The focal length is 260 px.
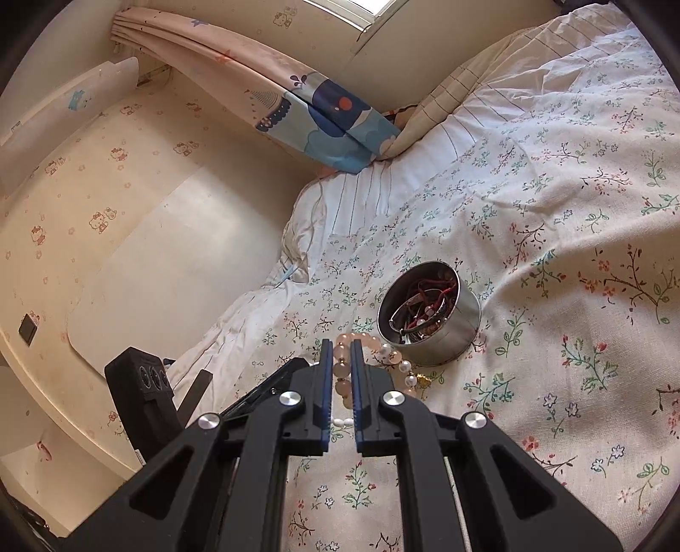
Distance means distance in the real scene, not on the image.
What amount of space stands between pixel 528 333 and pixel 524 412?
0.208 feet

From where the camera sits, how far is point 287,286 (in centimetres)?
73.4

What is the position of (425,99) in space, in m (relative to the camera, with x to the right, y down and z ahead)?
(0.307, -0.684, 0.747)

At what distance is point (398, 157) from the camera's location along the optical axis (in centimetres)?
83.2

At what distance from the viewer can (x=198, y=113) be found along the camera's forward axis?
1.04 meters

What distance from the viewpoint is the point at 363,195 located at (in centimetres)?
80.2

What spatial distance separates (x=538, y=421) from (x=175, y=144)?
4.727 ft

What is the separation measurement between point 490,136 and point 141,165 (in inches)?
49.77

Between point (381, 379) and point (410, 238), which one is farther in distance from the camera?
point (410, 238)

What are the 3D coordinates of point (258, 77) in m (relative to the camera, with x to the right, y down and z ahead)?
(-0.330, -0.827, 0.755)

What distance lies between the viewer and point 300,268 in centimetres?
80.3

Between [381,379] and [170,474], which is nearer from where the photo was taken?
[170,474]

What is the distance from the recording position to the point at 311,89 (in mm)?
790

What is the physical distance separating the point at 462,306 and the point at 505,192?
155 millimetres

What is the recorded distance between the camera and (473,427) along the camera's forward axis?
0.06 metres

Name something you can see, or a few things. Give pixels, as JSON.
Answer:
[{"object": "pink bead bracelet", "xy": [342, 374]}]

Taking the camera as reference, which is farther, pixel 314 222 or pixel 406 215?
pixel 314 222

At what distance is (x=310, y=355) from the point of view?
1.432 feet
